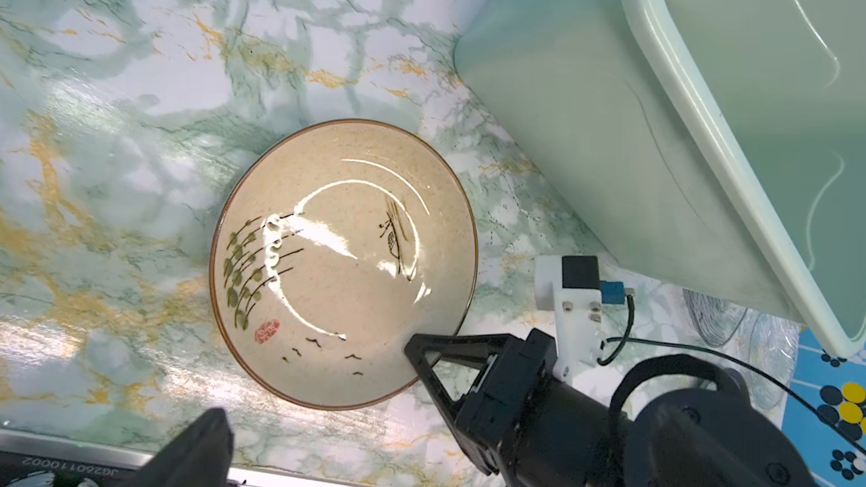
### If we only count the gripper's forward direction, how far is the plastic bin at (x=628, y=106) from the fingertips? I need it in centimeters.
Roughly 17.7 cm.

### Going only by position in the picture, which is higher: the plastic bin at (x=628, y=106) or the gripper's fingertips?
The plastic bin at (x=628, y=106).

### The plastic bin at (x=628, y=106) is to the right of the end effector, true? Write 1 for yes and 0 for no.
1

